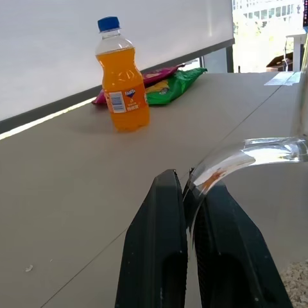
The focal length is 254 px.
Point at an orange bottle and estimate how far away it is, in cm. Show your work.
Position in the image: (122, 79)
Endpoints: (109, 17), (132, 130)
Size in pixels = √((132 - 109)² + (130 - 17)²) = 115 px
Real size ≈ 16.7 cm
Distance = focal length · real size / size in pixels = 254 · 16.7 / 115 = 36.9 cm
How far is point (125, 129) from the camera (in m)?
0.411
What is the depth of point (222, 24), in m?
1.157
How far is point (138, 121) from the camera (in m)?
0.405
